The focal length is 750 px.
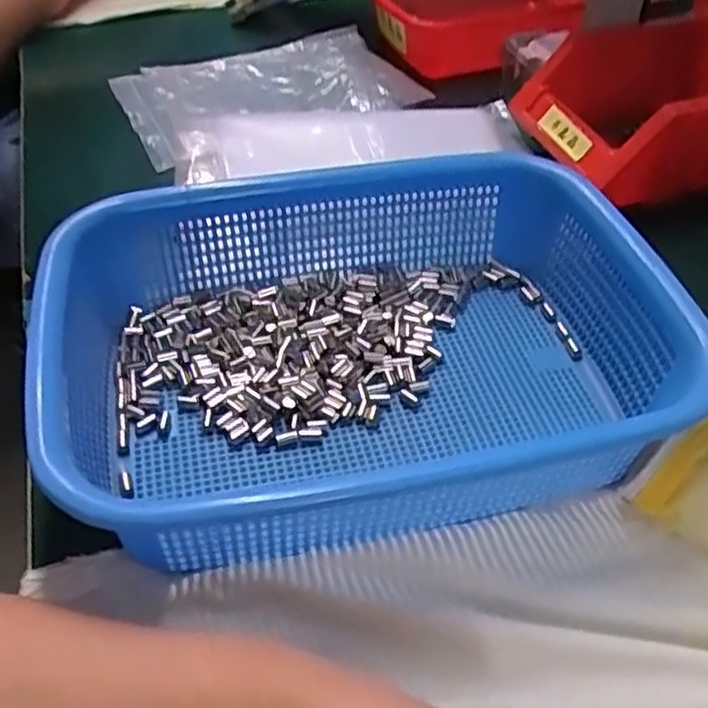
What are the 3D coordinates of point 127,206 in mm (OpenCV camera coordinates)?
(-115, -75, 379)

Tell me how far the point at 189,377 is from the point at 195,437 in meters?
0.038

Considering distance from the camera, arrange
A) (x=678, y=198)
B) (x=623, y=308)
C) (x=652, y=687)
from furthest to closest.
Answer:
(x=678, y=198), (x=623, y=308), (x=652, y=687)

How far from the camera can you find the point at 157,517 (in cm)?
25.4

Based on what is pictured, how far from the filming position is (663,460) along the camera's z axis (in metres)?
0.323

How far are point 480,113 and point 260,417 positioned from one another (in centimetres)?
33.9

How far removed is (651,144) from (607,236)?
0.116 meters

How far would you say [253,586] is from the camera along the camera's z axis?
308mm

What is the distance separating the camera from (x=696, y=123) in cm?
45.6

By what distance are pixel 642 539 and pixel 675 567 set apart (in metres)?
0.018

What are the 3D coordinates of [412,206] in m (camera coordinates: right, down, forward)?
(0.033, -0.084, 0.428)

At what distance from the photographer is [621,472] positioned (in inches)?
13.63

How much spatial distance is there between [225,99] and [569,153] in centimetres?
29.1

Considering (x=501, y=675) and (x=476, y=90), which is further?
(x=476, y=90)

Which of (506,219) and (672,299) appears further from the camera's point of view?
(506,219)

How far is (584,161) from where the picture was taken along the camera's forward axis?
0.491 metres

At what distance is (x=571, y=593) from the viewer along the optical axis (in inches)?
12.16

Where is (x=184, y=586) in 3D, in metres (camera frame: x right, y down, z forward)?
(-0.070, 0.097, 0.312)

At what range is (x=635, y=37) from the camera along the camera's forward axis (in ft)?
1.723

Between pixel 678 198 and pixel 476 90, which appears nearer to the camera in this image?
pixel 678 198

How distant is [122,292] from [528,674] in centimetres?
26.9

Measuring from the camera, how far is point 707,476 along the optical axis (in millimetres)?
320

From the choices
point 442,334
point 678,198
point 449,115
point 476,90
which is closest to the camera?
point 442,334
